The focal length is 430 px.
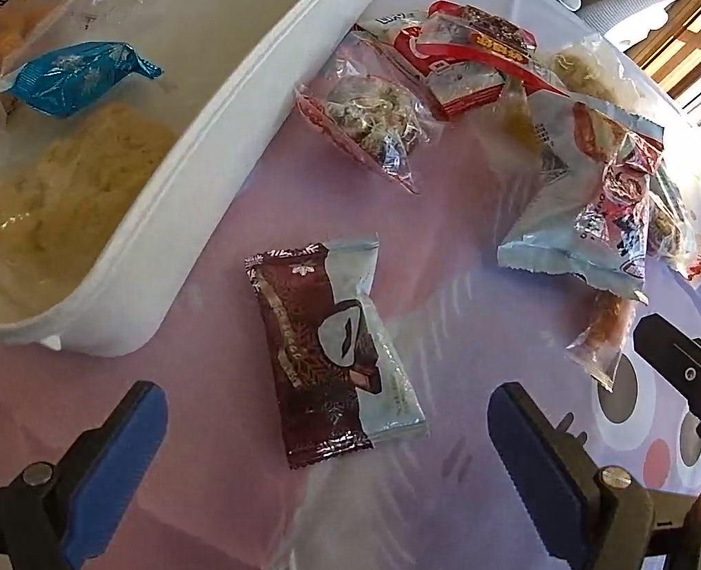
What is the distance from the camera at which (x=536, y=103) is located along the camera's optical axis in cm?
18.6

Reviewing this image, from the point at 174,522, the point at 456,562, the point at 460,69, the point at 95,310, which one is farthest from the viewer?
the point at 460,69

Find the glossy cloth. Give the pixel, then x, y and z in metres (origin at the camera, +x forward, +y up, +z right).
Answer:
[215,564], at (0.128, -0.105, -0.048)

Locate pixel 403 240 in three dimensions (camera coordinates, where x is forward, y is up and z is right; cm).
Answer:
(18.9, 2.0, 2.4)

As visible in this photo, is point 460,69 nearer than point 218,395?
No

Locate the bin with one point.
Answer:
[298,32]

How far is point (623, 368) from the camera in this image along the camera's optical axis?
8.12 inches

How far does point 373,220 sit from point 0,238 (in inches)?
6.14

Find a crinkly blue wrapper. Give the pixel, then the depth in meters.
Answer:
[77,77], 0.132 meters

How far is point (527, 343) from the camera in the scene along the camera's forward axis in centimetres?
19.1

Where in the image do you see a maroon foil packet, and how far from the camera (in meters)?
[326,349], 0.148 meters

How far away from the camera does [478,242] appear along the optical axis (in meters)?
0.20

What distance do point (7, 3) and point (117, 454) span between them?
0.22 m

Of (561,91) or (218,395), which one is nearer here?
(218,395)

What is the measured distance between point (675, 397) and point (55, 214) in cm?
34.9

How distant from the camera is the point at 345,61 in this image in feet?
0.61

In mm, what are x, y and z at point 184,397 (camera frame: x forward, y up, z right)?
(144, -42, -60)

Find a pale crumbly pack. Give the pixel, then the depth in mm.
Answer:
[77,191], 124 mm

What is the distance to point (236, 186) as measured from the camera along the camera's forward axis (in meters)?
0.16

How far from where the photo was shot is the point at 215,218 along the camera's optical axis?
0.15 metres

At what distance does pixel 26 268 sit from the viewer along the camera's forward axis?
0.12 meters

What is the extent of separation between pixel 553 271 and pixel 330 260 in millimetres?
111
